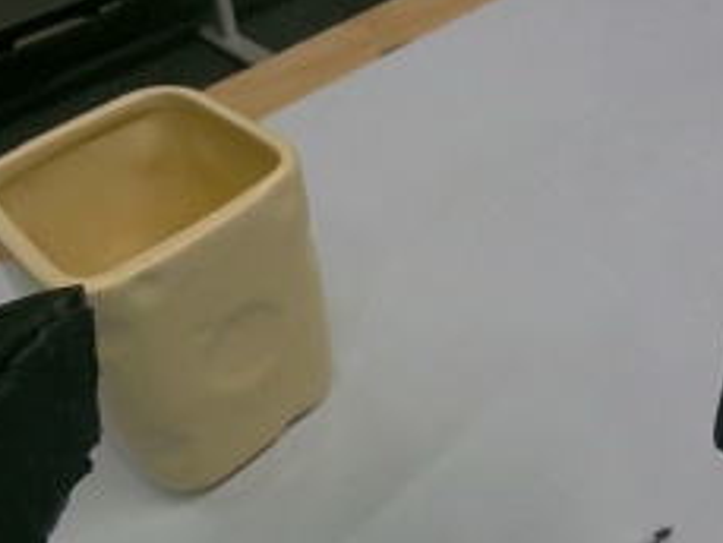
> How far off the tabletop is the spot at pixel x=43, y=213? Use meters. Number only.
0.088
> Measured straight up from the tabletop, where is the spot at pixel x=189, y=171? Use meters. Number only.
0.079
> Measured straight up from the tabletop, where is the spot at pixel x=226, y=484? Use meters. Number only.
0.000
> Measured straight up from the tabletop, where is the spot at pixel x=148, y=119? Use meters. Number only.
0.102
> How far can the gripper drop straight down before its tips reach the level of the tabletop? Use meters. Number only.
0.138
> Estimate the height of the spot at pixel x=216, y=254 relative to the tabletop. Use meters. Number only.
0.103
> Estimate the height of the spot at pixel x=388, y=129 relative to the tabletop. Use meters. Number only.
0.000
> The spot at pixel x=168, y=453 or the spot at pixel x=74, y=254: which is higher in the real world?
spot at pixel x=74, y=254
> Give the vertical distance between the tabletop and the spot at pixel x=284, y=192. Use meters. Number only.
0.108
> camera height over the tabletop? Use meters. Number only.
0.226
